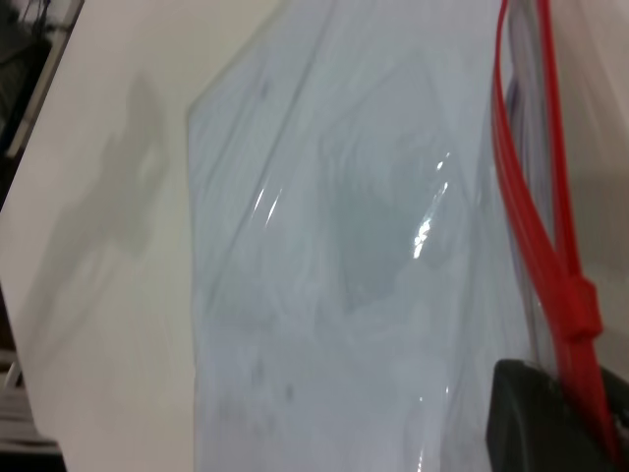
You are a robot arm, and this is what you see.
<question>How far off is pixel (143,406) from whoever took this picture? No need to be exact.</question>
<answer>33 centimeters</answer>
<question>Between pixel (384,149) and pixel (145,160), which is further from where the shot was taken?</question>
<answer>Pixel (145,160)</answer>
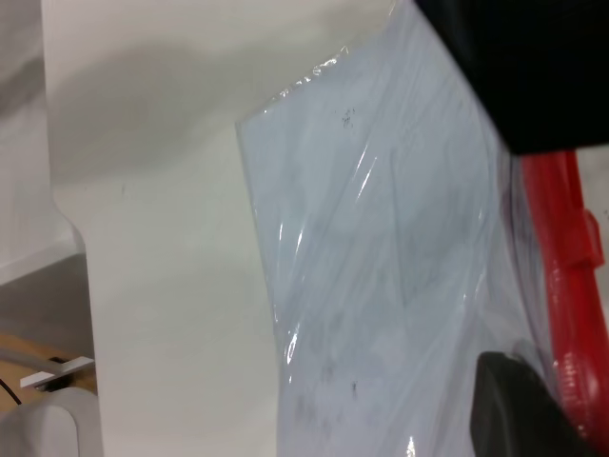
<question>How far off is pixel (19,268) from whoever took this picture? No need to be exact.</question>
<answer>91 centimeters</answer>
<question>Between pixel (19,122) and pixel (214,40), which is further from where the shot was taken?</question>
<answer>Pixel (19,122)</answer>
